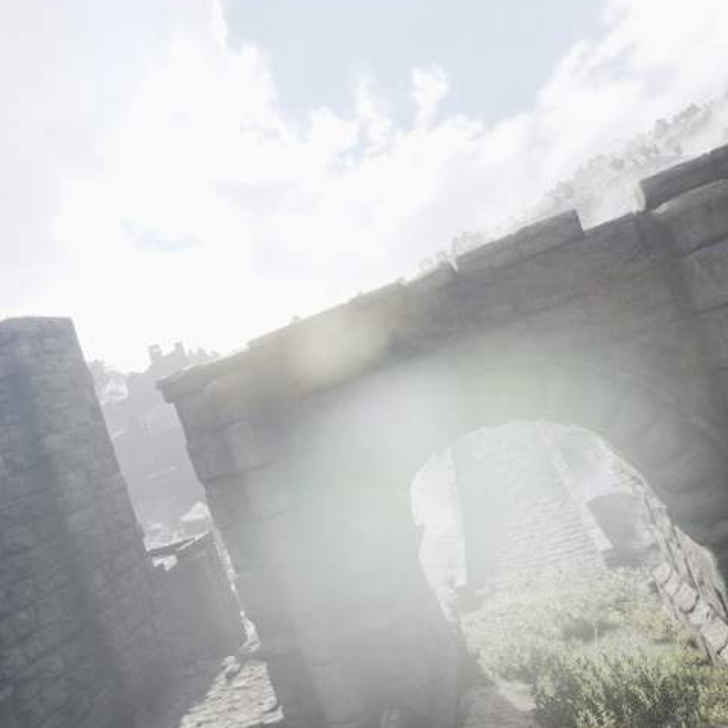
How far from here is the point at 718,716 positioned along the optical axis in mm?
5060

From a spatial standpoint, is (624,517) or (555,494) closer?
(624,517)

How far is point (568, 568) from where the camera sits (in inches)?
512

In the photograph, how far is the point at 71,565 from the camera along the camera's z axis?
333 inches

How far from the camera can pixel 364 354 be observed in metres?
6.05

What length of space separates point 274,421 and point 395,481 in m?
1.71

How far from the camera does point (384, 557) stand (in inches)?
238

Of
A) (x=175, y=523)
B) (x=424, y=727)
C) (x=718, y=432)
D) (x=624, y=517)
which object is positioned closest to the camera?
(x=718, y=432)

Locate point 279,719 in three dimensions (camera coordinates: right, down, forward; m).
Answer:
(-1.17, 4.92, 6.64)

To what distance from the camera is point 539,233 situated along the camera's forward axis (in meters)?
5.54

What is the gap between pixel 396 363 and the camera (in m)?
5.98

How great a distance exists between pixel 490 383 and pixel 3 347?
8500 mm

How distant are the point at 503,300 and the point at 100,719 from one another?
922cm

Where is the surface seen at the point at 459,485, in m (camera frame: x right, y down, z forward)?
(3.59, 4.60, 18.30)

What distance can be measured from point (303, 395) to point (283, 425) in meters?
0.47

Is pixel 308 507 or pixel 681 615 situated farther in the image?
pixel 681 615

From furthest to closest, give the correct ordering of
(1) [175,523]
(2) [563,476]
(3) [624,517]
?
(1) [175,523], (2) [563,476], (3) [624,517]

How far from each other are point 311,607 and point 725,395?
5275 mm

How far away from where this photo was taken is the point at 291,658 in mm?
6375

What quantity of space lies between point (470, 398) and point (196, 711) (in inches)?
272

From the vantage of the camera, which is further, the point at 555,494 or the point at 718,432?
the point at 555,494

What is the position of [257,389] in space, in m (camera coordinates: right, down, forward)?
(-1.37, 0.34, 6.31)

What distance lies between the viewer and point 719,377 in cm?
522
